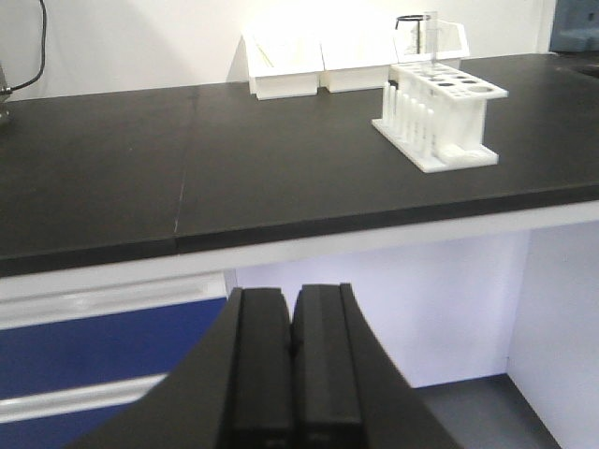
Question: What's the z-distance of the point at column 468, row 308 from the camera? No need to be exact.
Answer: 44 in

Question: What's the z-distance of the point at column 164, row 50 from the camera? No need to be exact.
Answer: 45 in

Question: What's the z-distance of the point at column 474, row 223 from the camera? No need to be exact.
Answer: 22 in

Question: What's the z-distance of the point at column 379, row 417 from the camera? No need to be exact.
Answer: 3 in

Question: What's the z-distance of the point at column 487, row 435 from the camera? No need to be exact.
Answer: 43 in

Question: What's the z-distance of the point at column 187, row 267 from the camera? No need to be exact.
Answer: 21 in

